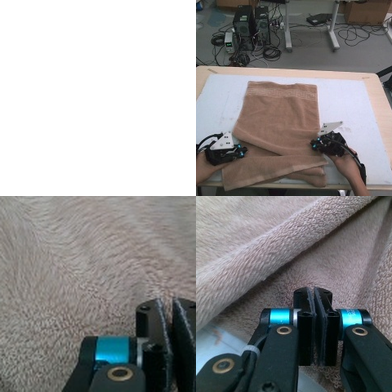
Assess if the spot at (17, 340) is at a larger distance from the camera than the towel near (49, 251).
no
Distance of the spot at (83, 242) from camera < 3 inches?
no
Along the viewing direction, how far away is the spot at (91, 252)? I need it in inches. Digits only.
6.2
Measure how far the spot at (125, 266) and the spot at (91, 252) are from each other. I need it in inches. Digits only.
0.8
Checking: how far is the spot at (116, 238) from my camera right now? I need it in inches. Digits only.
6.2
